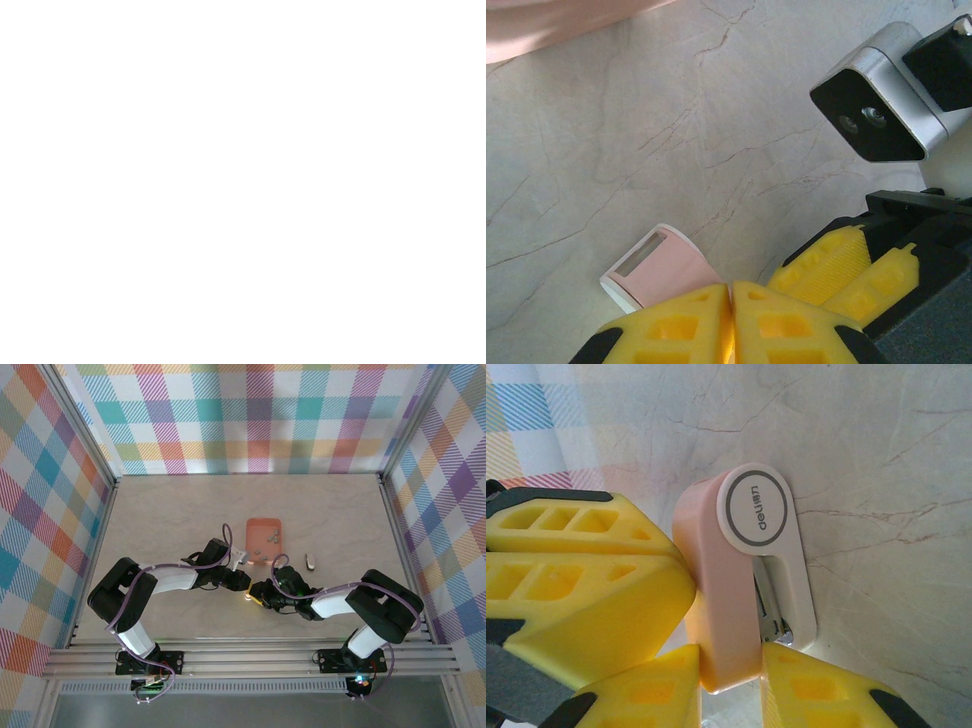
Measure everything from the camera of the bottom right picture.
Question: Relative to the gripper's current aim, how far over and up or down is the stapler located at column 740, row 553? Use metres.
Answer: 0.003 m to the right, then 0.035 m up

